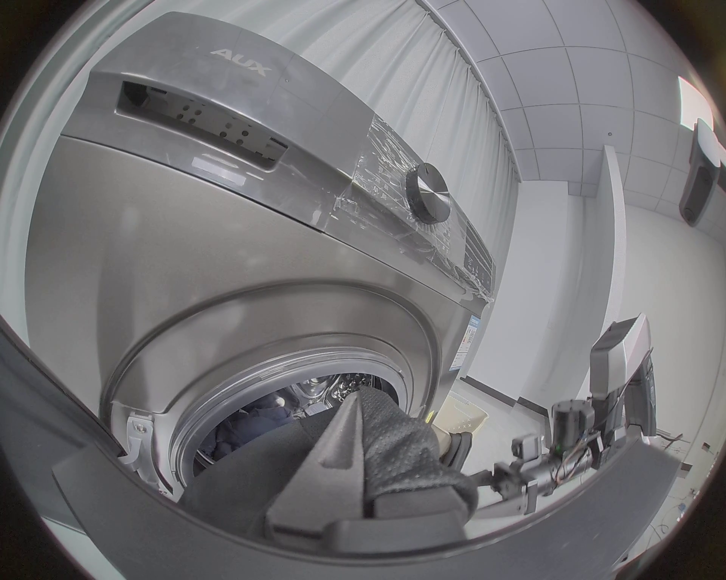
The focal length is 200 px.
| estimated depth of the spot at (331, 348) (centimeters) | 17 |
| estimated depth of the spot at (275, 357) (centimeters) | 14 |
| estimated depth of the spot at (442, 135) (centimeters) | 99 |
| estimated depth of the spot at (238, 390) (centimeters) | 13 |
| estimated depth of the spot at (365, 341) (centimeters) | 19 |
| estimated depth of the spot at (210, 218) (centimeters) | 9 |
